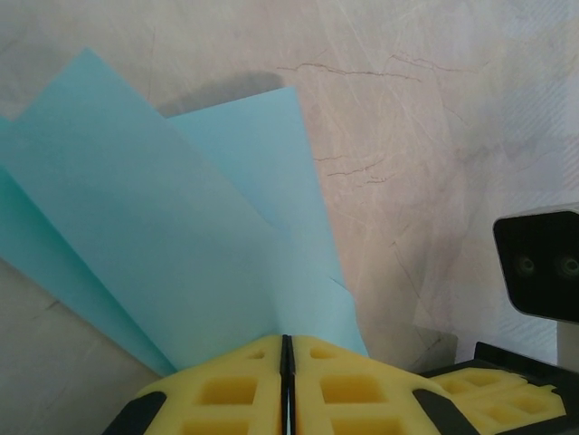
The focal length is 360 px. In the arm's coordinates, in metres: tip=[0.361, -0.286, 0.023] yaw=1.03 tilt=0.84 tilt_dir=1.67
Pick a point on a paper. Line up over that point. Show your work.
Paper: at (204, 275)
Going straight down, the gripper lands at: (275, 348)
Error right in the image ≈ -0.023 m
Error up in the image ≈ 0.023 m
Image right, in the arm's axes = (cos(yaw), sin(yaw)) = (cos(1.03), sin(1.03)) = (0.515, 0.857)
Image up, in the arm's axes = (-sin(yaw), cos(yaw)) = (-0.857, 0.515)
Move = error right × image right + error up × image up = -0.023 × (0.515, 0.857) + 0.023 × (-0.857, 0.515) = (-0.032, -0.008) m
Target = tip + move = (0.361, -0.286) + (-0.032, -0.008) = (0.329, -0.294) m
Distance to move = √((-0.032)² + (-0.008)²) = 0.033 m
Already lined up (within 0.02 m)? 0.033 ≥ 0.02, so no
